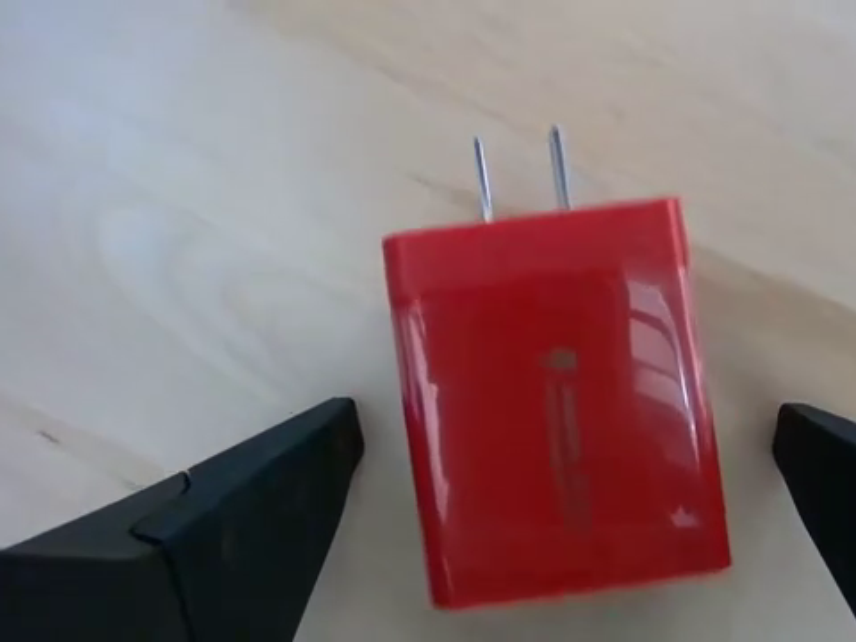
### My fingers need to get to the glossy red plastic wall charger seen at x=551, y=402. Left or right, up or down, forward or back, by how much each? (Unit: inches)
0.2 inches left / 0.8 inches up / 1.1 inches back.

